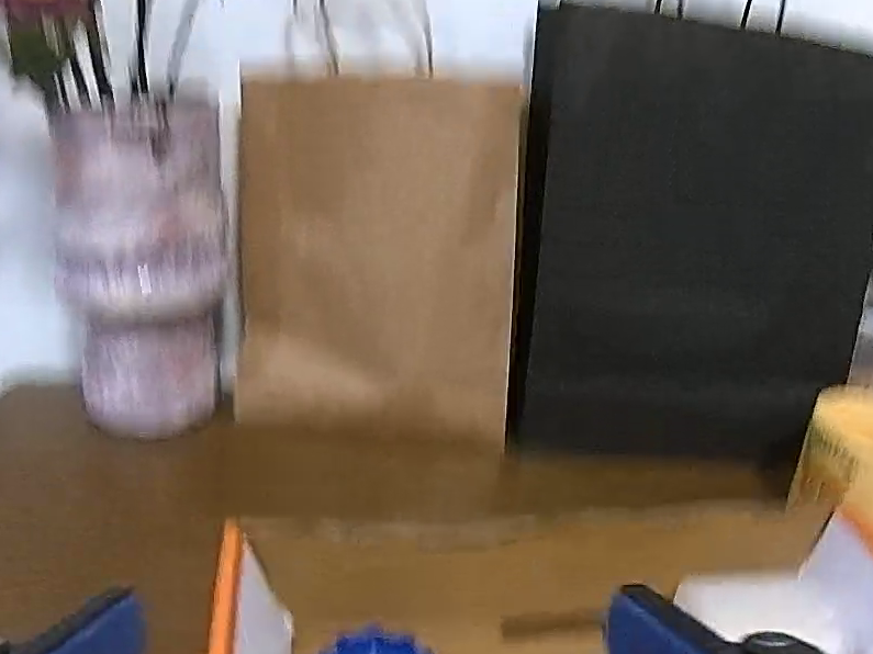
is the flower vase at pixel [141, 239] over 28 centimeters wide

No.

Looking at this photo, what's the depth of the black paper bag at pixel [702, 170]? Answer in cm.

Around 49.8 centimeters.

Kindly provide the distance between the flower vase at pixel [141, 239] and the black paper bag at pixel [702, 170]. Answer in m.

Around 0.375 meters.

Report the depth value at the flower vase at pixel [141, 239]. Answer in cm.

Around 52.3 centimeters.

